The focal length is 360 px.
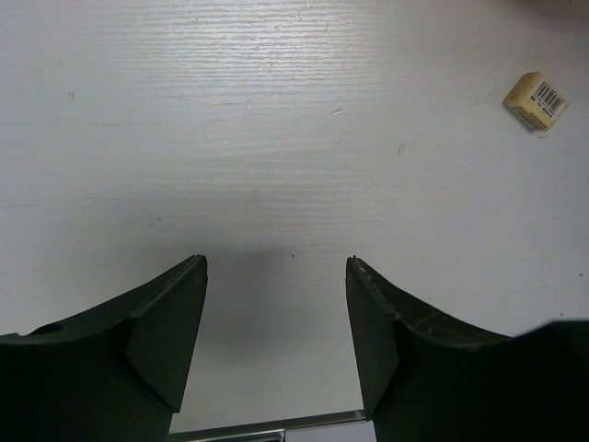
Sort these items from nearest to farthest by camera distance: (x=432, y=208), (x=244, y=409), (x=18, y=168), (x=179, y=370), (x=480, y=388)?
(x=480, y=388), (x=179, y=370), (x=18, y=168), (x=432, y=208), (x=244, y=409)

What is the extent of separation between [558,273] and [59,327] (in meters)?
0.328

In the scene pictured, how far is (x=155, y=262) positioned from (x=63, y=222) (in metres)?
0.058

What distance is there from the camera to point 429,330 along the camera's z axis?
75 mm

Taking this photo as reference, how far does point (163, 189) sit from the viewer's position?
0.217 metres

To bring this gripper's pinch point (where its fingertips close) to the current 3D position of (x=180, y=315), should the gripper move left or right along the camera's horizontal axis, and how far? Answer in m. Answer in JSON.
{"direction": "left", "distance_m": 0.029}

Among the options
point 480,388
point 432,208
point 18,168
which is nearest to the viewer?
point 480,388

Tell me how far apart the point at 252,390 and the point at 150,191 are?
0.529ft

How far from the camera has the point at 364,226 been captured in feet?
0.798

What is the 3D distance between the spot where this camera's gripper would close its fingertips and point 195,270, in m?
0.033

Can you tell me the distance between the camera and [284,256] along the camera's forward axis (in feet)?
0.789

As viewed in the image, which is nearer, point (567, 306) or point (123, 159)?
point (123, 159)

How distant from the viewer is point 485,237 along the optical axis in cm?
25.9

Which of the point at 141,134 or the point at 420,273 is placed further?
the point at 420,273

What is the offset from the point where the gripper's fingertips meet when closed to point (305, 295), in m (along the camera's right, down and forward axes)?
(0.017, 0.032, 0.101)

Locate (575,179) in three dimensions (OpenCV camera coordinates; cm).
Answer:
(20.7, -3.3, 25.7)

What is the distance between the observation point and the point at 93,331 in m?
0.074

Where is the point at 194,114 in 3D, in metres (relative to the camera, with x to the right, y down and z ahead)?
(-0.054, -0.064, 0.209)

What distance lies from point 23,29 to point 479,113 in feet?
0.879

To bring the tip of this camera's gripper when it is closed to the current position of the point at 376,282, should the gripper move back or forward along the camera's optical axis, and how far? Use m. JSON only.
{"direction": "back", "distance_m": 0.037}

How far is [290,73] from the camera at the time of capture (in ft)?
0.690

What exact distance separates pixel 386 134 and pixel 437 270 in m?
0.106

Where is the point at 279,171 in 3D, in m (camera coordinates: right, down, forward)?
(-0.005, -0.033, 0.225)

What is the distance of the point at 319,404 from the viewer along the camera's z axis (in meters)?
0.278

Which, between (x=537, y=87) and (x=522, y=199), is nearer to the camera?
(x=537, y=87)

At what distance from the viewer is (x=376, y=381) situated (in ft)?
0.318

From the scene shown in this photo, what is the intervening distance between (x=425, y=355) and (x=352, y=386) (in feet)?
0.786
